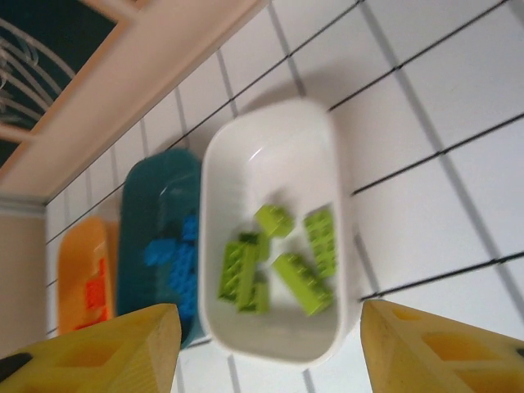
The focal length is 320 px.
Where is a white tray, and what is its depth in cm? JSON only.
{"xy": [273, 155], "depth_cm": 39.3}
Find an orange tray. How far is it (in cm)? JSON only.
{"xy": [88, 247], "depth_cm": 58.4}
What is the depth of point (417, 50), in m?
0.313
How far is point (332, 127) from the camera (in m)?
0.285
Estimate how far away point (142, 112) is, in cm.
59.1
